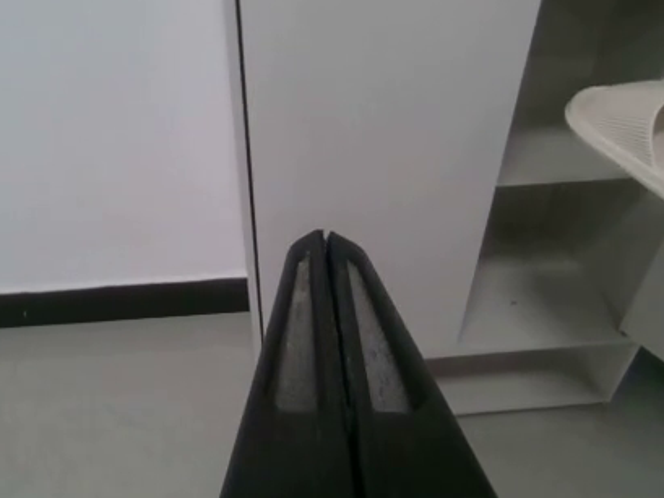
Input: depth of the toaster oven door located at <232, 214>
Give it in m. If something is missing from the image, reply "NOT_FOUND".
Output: NOT_FOUND
Input: In this image, which is closer: point <268, 42> or point <560, 312>?
Output: point <268, 42>
Input: What is the Euclidean distance between point <598, 31> and the floor located at <8, 412>? Give it in m. If something is missing from the image, reply "NOT_FOUND".
Output: 0.842
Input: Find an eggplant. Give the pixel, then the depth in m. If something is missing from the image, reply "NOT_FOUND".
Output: NOT_FOUND
